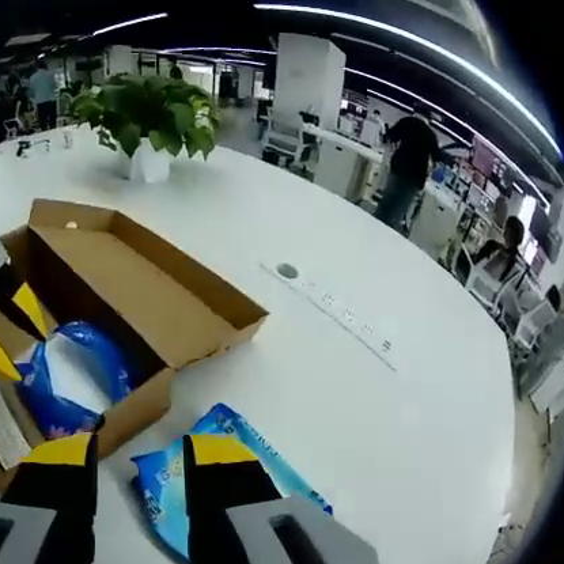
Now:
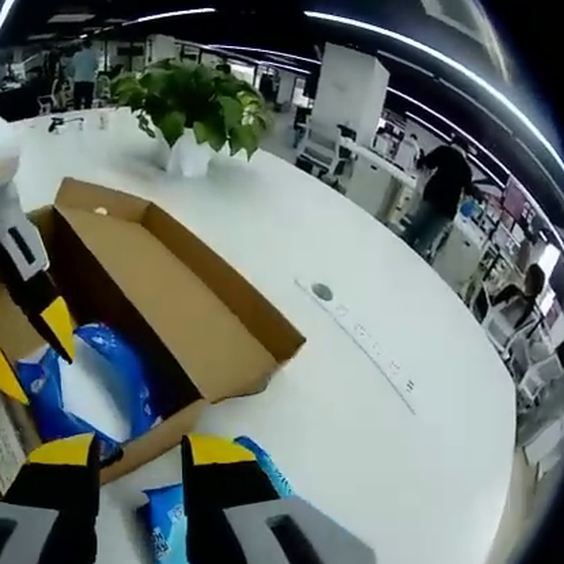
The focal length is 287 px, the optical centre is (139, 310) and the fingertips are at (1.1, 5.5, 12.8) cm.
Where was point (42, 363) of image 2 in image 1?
[32, 361]
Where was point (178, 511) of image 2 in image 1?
[165, 475]
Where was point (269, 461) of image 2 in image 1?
[244, 422]
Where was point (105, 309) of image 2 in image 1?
[82, 308]
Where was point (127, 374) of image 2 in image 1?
[105, 359]
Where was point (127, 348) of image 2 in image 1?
[104, 338]
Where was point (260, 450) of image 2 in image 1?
[233, 413]
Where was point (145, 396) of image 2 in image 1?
[124, 377]
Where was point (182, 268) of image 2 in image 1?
[149, 266]
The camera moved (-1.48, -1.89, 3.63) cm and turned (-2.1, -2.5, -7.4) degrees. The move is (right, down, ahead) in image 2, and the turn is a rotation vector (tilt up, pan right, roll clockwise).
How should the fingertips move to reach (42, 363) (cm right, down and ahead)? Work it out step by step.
In image 1: (32, 361)
Lens distortion: small
With the camera's turn undone = (32, 361) rotated by (2.1, 2.5, 7.4) degrees = (42, 336)
Parallax in y = 336 − 363 = -27 px
Pixels from centre = 336 − 310 = 26 px
Depth = (focal length × move down − pixels from centre × move ahead) ÷ parallax = (287 × (-1.89) − 26 × 3.63) ÷ (-27) = (-542.43 − 94.38) ÷ (-27) = -636.81 ÷ (-27) = 23.6 cm
Right of the camera ≈ -8.4 cm
Down from the camera ≈ 4.6 cm
From the fingertips = (right, down, depth) − fingertips = (-8.4, 4.6, 23.6) − (1.1, 5.5, 12.8) = (-9.5, -0.9, 10.8) cm
Would closing now pinch that exact spot? no
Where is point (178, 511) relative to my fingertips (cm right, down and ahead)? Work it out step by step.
In image 1: (165, 475)
Lens distortion: too large to triangulate
Depth ≈ 16.3 cm
Right of the camera ≈ 2.7 cm
Down from the camera ≈ 14.1 cm
From the fingertips = (right, down, depth) − fingertips = (2.7, 14.1, 16.3) − (1.1, 5.5, 12.8) = (1.6, 8.6, 3.5) cm
Would closing now pinch that exact spot? no
